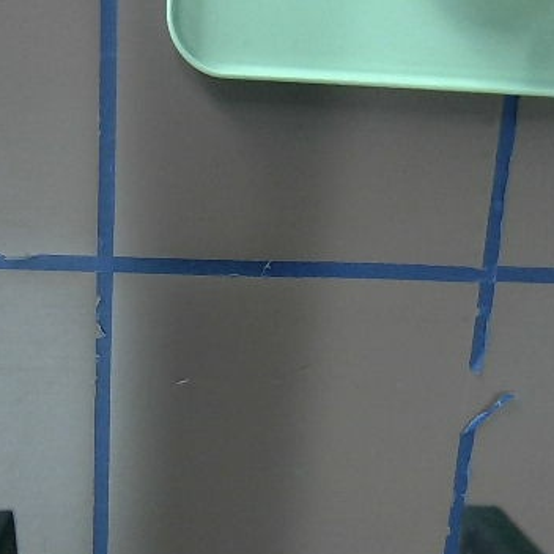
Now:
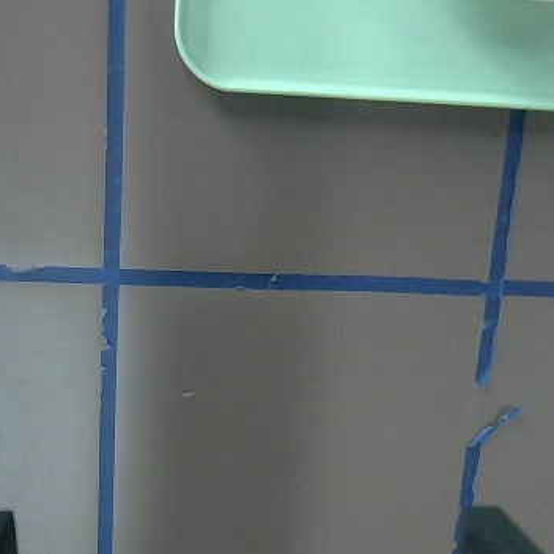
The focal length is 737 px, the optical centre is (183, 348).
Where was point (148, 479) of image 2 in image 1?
[143, 466]
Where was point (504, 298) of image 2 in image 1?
[498, 284]
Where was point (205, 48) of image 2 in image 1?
[197, 34]
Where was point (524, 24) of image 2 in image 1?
[518, 9]
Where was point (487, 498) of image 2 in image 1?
[481, 486]
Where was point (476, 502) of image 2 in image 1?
[470, 490]
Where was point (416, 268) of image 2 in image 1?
[409, 255]
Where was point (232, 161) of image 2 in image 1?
[225, 148]
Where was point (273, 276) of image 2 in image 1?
[266, 263]
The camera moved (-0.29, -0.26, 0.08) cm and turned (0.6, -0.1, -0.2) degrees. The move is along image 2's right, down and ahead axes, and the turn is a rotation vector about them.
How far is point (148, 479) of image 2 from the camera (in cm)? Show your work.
In image 1: (143, 466)
Lens distortion: small
Corrected for the turn = (143, 466) rotated by (-0.6, 0.1, 0.2) degrees = (144, 474)
Parallax in y = 474 - 479 = -5 px, too small to triangulate
Estimated depth: about 47.9 cm
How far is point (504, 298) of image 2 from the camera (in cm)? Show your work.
In image 1: (498, 284)
Lens distortion: small
Corrected for the turn = (498, 284) rotated by (-0.6, 0.1, 0.2) degrees = (499, 293)
Parallax in x = 499 - 504 = -5 px, too small to triangulate
Estimated depth: about 46.3 cm
